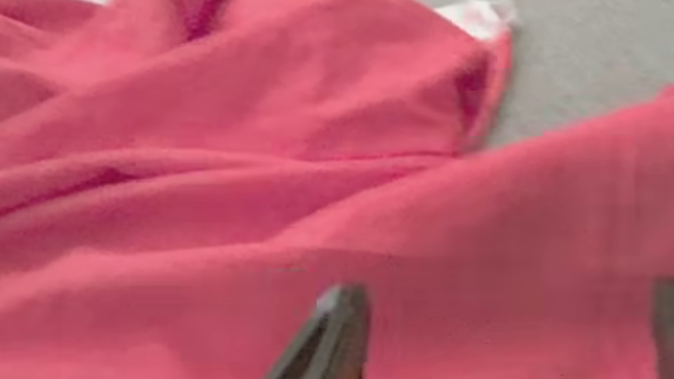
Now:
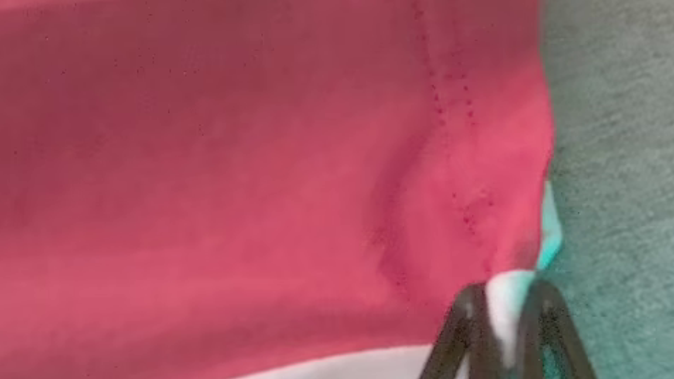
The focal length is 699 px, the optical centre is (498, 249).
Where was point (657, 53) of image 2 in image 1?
out of view
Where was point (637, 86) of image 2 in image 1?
out of view
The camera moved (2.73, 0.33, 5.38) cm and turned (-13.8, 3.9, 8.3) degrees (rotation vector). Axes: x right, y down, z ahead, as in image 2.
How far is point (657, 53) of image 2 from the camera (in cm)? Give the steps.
Same point in image 1: out of view, so can't triangulate
Depth ≈ 13.1 cm
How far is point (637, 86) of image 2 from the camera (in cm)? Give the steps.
Same point in image 1: out of view, so can't triangulate
Depth ≈ 12.8 cm
